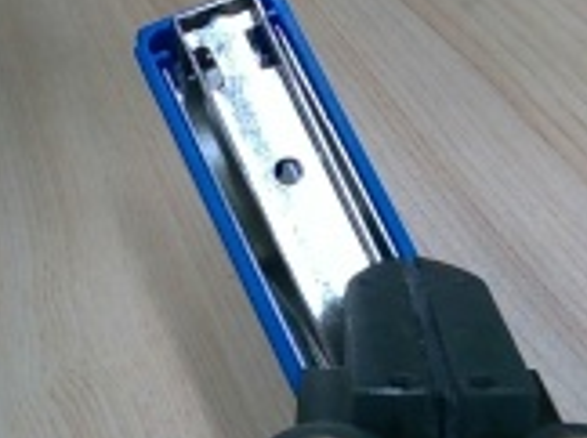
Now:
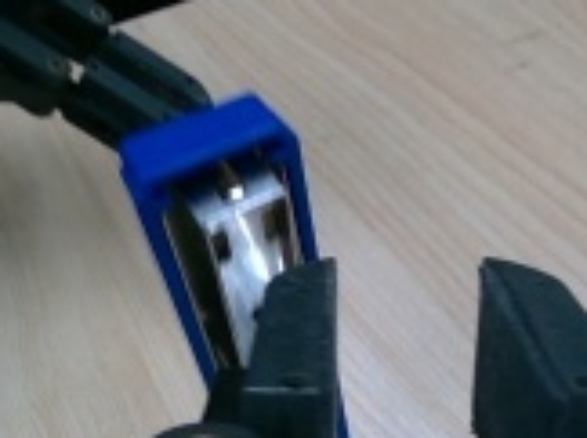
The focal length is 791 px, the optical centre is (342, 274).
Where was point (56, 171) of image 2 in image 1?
[87, 38]
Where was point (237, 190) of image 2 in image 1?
moved
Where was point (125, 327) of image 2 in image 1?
[186, 278]
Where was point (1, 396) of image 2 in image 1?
[8, 377]
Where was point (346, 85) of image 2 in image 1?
out of view
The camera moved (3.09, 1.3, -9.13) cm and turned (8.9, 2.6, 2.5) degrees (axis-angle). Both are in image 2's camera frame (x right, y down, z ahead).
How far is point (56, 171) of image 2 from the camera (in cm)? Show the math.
Same point in image 1: (87, 38)
Lens distortion: small
With the camera's turn undone = (87, 38) rotated by (-8.9, -2.6, -2.5) degrees = (48, 176)
Disparity in x = 48 − 56 = -8 px, too small to triangulate
Estimated depth ≈ 34.4 cm
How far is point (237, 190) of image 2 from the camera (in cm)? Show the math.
Same point in image 1: it moved, so can't triangulate
Estimated depth ≈ 14.0 cm
